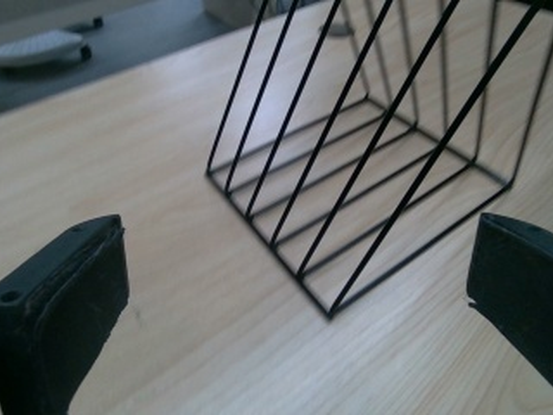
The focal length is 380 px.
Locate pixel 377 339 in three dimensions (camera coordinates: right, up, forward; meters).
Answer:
(0.060, -0.078, 0.225)

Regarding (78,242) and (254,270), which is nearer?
(78,242)

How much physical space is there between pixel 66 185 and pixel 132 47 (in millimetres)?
1657

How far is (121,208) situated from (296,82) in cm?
23.5

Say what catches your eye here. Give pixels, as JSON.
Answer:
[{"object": "rack", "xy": [374, 147]}]

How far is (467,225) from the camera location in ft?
0.924

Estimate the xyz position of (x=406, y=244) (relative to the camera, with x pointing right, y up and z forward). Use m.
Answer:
(0.092, -0.026, 0.271)

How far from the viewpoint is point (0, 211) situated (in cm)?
28.8

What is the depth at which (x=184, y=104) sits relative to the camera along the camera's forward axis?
387mm

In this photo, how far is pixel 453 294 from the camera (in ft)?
0.801

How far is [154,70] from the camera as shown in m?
0.435

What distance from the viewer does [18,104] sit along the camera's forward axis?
140.4 centimetres

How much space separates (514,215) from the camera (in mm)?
288

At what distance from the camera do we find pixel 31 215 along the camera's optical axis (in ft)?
0.937

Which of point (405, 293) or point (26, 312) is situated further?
point (405, 293)

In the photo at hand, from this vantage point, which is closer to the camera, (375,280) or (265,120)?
(375,280)

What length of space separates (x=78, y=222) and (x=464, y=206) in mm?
298

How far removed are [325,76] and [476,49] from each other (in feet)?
0.637
